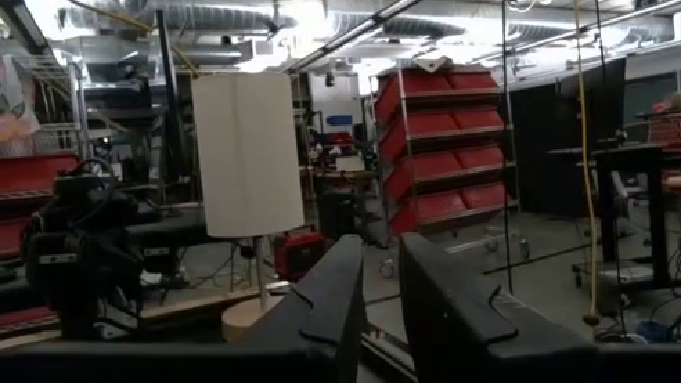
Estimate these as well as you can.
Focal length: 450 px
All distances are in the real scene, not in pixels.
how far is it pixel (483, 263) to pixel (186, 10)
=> approximately 11.9 ft
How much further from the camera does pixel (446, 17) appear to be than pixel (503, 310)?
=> approximately 16.4 ft
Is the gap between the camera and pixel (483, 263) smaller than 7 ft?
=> no
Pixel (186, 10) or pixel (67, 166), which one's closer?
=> pixel (67, 166)
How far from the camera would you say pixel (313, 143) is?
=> approximately 16.9 ft
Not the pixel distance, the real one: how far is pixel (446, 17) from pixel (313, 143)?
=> approximately 6.9 ft
